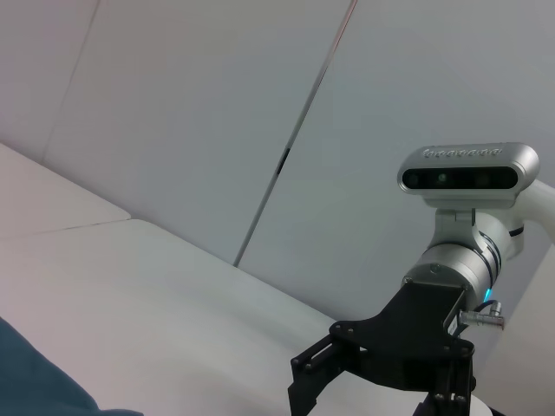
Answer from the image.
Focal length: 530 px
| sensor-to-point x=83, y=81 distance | 0.883 m |
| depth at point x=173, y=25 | 0.834 m |
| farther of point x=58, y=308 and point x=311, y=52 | point x=311, y=52 |
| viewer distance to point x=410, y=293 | 0.376 m |
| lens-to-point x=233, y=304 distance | 0.682 m |
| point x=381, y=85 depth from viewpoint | 0.766 m |
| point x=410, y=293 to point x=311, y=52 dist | 0.508 m |
